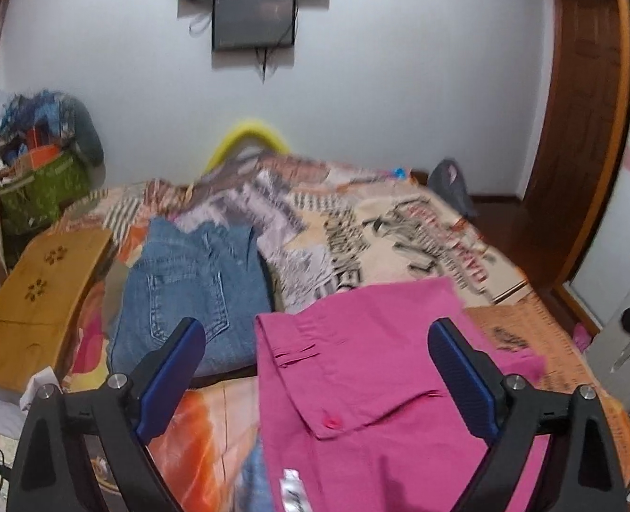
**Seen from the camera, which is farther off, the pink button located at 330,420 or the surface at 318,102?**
the surface at 318,102

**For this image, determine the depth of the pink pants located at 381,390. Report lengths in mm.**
255 millimetres

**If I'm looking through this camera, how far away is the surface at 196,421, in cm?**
26 centimetres

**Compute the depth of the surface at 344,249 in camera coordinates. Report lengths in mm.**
520 millimetres

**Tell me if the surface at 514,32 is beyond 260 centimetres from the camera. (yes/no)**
no

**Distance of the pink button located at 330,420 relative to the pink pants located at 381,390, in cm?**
6 centimetres

